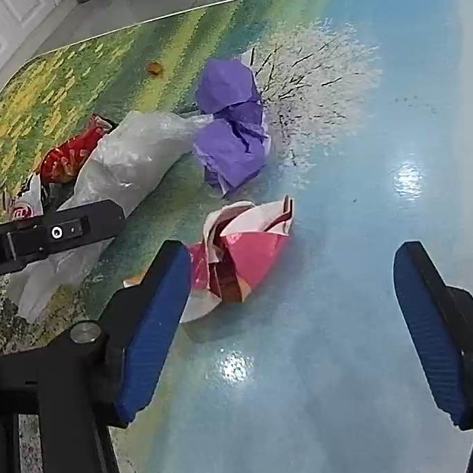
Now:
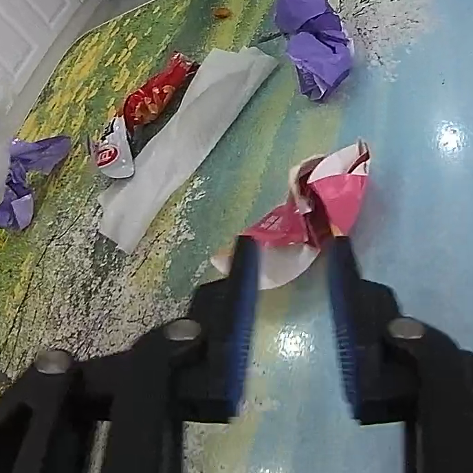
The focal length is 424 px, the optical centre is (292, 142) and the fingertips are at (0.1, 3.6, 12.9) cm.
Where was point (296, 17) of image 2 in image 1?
[217, 100]
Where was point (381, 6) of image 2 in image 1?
[311, 91]
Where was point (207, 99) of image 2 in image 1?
[120, 169]
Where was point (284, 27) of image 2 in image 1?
[204, 107]
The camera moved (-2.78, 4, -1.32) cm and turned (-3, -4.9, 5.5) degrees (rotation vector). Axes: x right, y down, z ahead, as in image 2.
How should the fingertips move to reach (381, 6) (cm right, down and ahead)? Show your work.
Same point in image 1: (311, 91)
Lens distortion: too large to triangulate
Depth by eye ≈ 24.4 cm
Right of the camera ≈ 5.4 cm
Down from the camera ≈ -8.2 cm
Offset = (right, down, depth) - fingertips = (5.4, -8.2, 24.4) - (0.1, 3.6, 12.9) = (5.3, -11.8, 11.5) cm
Is that point where the fingertips would close? no
